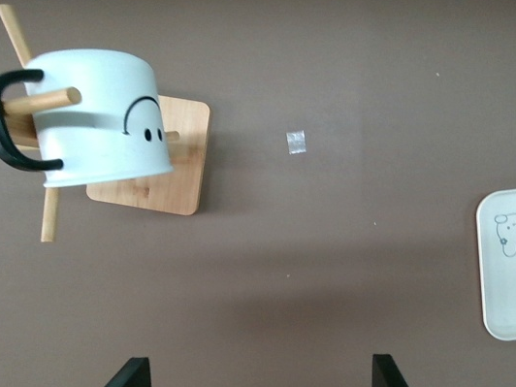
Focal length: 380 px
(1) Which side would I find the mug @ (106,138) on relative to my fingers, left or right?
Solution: Left
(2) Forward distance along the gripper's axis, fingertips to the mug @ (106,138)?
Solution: 3.9 inches
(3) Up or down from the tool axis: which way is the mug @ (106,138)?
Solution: Up
